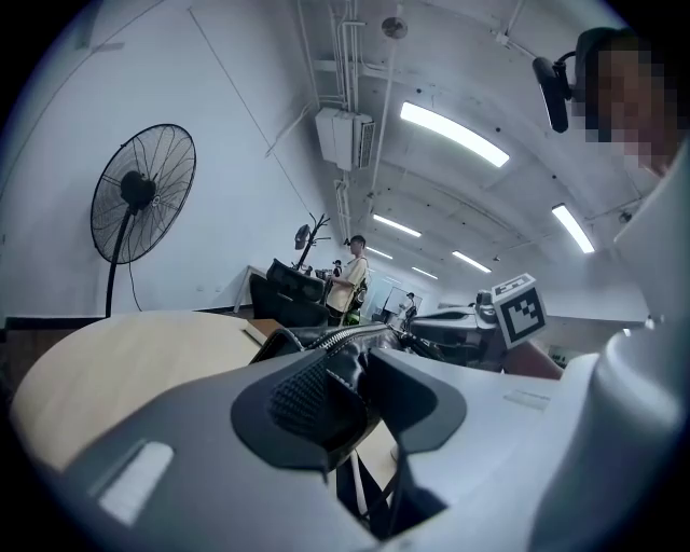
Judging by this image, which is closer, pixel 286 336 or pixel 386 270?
pixel 286 336

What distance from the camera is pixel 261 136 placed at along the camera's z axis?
1290mm

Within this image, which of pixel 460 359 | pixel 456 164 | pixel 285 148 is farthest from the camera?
pixel 456 164

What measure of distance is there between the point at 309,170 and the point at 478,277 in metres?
6.67

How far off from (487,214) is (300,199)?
11.842 feet

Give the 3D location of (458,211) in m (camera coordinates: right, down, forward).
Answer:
(2.500, -1.354, 3.080)

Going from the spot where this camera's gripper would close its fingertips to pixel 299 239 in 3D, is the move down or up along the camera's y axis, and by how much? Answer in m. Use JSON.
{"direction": "up", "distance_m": 0.398}

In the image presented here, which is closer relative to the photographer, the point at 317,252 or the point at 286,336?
the point at 286,336

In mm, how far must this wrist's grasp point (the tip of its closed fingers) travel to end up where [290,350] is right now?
52

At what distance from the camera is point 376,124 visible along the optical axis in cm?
180.5

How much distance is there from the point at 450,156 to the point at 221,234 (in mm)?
3230

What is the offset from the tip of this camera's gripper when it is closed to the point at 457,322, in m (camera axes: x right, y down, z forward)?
(0.151, 0.018, 0.090)

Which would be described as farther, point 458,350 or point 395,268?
point 395,268

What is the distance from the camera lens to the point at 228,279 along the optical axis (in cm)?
179.3

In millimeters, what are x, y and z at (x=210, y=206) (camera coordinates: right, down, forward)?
(-1242, -608, 1179)

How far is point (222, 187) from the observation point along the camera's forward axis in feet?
3.95

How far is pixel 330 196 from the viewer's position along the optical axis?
12.777 feet

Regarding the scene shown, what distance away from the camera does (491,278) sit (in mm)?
4926

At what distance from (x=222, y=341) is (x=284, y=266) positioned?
1.473 ft

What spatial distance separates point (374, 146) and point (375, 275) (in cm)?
401.1

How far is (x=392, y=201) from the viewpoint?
3.95m

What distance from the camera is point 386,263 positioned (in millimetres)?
5755

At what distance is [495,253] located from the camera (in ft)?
11.95

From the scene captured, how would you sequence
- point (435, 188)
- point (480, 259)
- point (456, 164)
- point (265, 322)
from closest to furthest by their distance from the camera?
point (265, 322) < point (456, 164) < point (435, 188) < point (480, 259)

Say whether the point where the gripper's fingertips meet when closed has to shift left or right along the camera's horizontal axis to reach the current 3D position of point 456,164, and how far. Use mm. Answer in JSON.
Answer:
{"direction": "right", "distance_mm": 1721}

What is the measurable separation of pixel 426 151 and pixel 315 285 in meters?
2.71

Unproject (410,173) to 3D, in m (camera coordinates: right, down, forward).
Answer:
(1.188, -1.854, 2.638)
